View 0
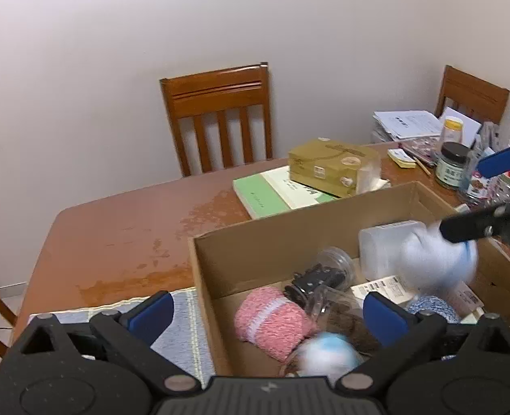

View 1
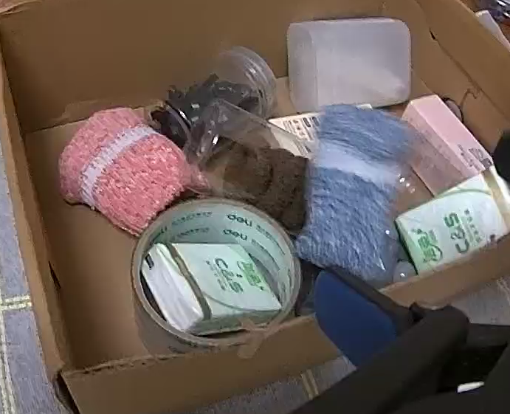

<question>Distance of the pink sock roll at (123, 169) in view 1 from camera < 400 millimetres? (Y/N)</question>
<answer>Y.</answer>
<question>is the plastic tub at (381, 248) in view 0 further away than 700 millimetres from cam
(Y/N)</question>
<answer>N.</answer>
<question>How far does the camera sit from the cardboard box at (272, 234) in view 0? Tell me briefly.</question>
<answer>Close to 289 millimetres.</answer>
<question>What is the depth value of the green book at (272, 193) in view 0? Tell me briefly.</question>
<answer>Around 453 millimetres.</answer>
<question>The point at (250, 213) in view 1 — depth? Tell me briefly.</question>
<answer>It's 257 millimetres away.</answer>
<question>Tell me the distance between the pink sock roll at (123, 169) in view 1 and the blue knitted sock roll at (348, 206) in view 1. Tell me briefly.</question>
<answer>roughly 114 millimetres</answer>
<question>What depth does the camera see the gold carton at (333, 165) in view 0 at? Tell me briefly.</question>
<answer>Roughly 403 millimetres from the viewpoint.</answer>
